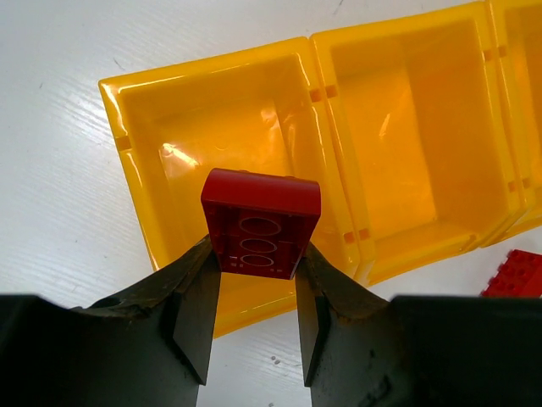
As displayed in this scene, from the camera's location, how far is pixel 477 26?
8.20 inches

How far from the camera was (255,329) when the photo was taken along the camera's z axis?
10.95 inches

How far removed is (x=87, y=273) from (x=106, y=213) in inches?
1.90

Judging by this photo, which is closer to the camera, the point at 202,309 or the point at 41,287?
the point at 202,309

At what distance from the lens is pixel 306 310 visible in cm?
10.3

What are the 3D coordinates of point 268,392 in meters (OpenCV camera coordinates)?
(-0.003, 0.160, 0.285)

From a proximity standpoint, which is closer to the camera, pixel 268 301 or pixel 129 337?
pixel 129 337

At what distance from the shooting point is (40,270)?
246mm

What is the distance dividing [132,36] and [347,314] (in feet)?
0.855

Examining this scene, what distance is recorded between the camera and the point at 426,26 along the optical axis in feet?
0.675

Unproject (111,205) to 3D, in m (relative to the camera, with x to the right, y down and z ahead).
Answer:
(-0.121, -0.001, 0.251)

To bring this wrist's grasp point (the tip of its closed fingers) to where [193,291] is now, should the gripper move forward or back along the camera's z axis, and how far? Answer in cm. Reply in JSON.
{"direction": "back", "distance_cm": 5.3}

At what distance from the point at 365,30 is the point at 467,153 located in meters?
0.112

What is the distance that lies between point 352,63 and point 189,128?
0.423ft

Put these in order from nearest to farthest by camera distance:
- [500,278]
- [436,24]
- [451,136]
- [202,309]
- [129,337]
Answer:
[129,337] → [202,309] → [436,24] → [451,136] → [500,278]

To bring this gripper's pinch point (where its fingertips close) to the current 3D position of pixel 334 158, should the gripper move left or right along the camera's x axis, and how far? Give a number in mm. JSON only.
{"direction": "right", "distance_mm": 44}

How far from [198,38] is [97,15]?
0.073 m

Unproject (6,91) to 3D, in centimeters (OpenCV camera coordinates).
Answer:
(-18.7, -8.2, 23.3)

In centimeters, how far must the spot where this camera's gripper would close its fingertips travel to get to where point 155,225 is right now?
8.0

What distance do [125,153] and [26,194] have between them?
111 mm

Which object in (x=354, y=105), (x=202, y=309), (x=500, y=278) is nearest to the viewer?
(x=202, y=309)

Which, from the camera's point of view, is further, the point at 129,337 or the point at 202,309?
the point at 202,309

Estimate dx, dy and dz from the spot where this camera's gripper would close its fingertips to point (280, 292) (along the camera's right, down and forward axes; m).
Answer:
(0.013, 0.042, 0.079)

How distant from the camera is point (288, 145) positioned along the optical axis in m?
0.254

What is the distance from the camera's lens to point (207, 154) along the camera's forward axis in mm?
256

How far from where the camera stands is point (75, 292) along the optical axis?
0.824 ft

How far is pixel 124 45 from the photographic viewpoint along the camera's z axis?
0.800 ft
